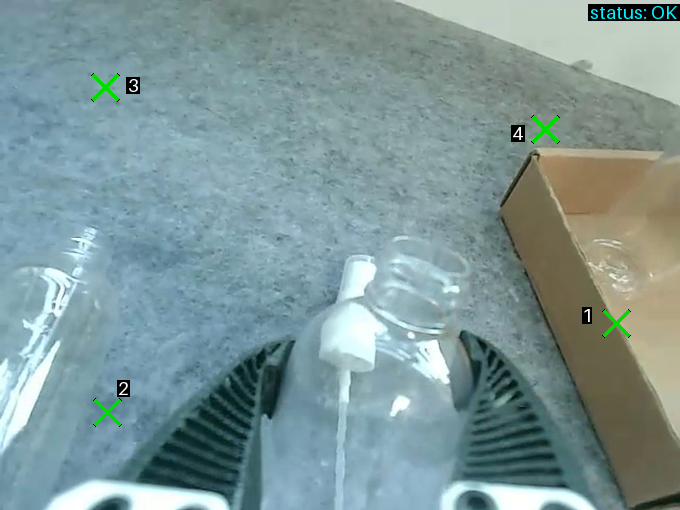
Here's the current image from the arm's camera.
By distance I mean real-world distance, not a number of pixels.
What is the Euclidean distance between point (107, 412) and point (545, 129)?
29.0 cm
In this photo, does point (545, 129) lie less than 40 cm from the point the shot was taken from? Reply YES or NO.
YES
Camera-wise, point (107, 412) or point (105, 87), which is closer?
point (107, 412)
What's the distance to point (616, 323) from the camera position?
17.2 cm
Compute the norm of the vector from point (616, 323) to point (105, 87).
27.6 cm
